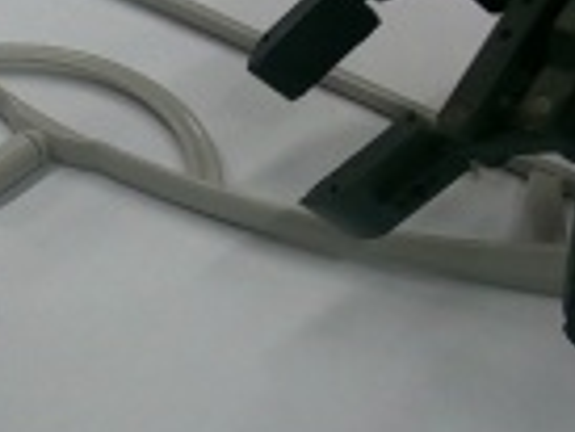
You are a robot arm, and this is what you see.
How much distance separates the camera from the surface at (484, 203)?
315 millimeters
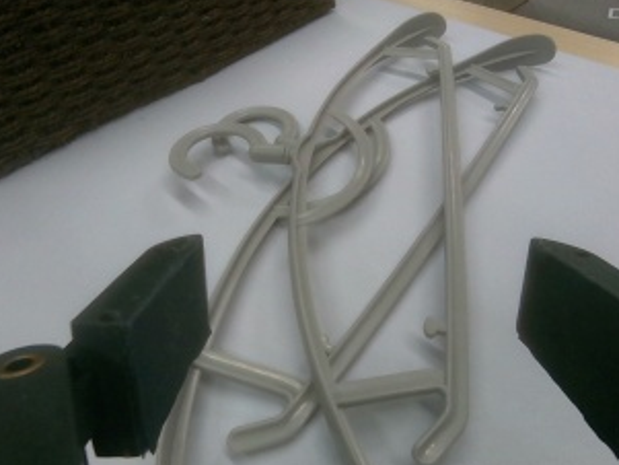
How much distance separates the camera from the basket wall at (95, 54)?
334 millimeters
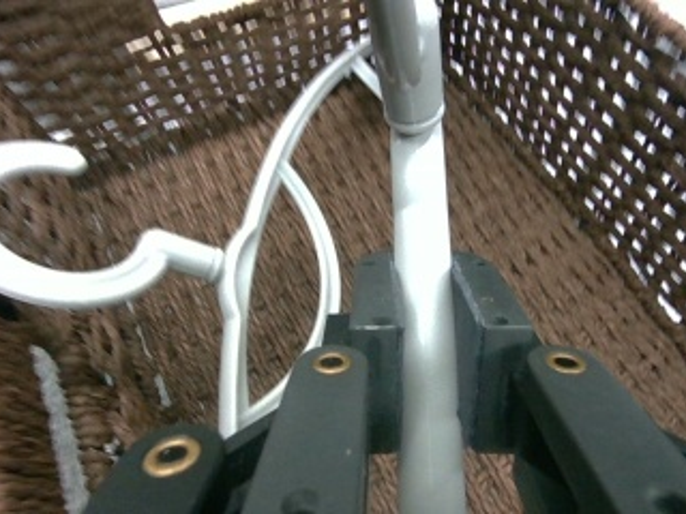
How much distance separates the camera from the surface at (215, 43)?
263 millimeters
